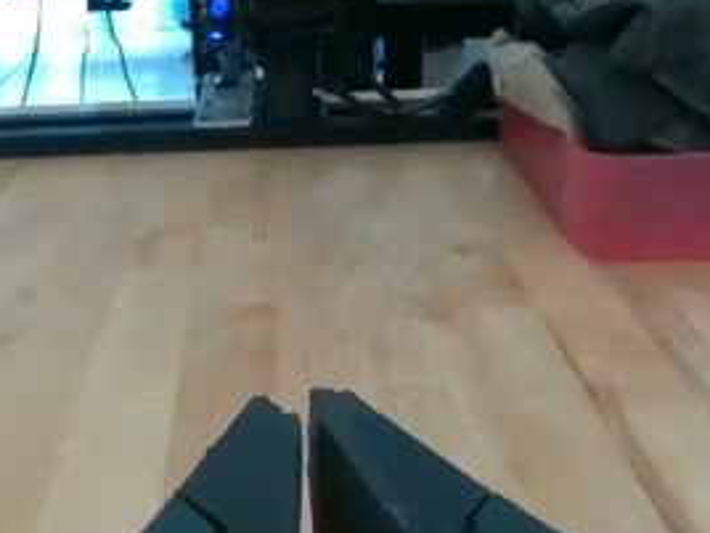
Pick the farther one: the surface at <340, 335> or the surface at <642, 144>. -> The surface at <642, 144>.
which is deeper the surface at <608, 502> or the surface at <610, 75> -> The surface at <610, 75>.
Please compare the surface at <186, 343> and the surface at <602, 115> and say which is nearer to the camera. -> The surface at <186, 343>.
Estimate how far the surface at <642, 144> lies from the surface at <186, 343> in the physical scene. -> Roughly 30.5cm.
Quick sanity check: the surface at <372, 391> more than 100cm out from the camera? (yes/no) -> No.
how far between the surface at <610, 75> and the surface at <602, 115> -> Roughly 2.6cm.
